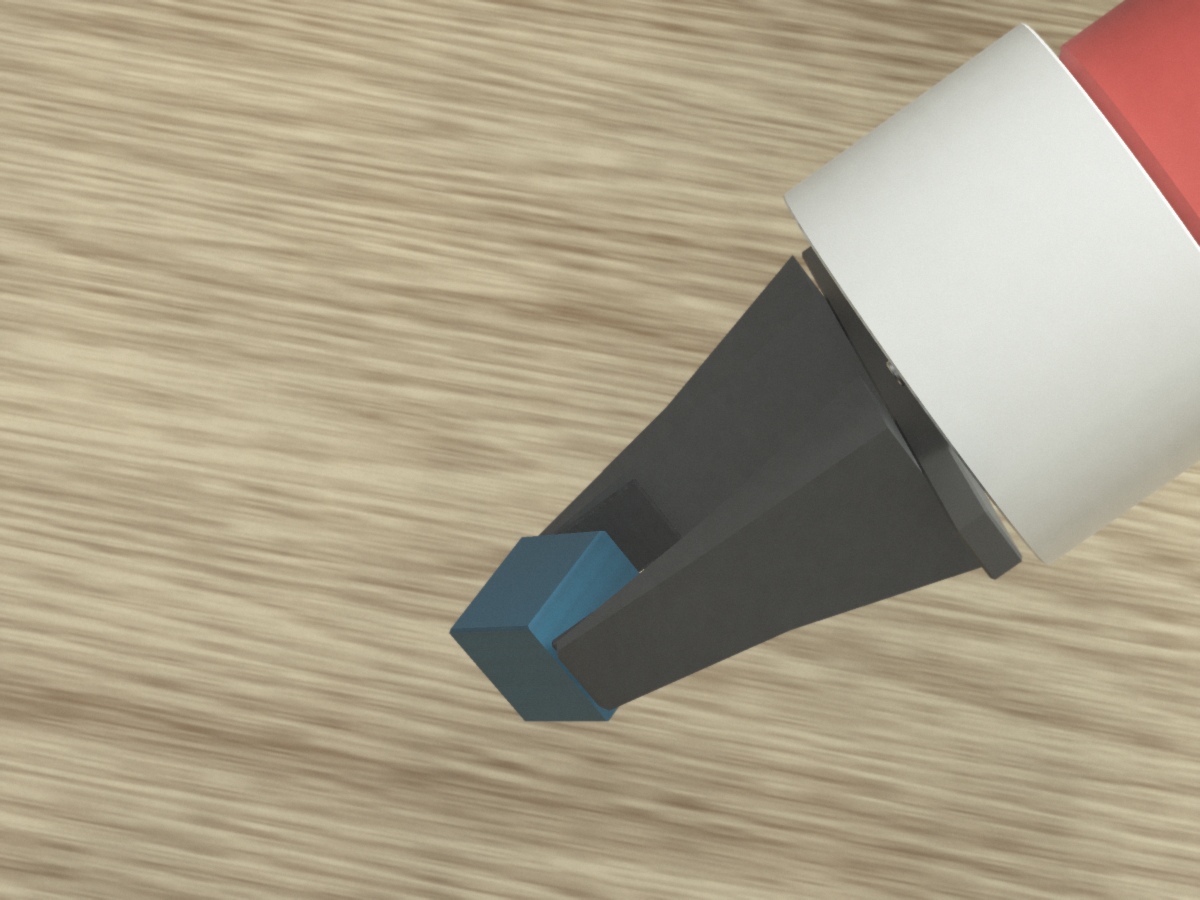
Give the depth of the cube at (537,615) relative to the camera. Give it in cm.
51.6 cm

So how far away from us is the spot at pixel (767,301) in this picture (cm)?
55.0 cm

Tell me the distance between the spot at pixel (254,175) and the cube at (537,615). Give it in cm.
33.0 cm

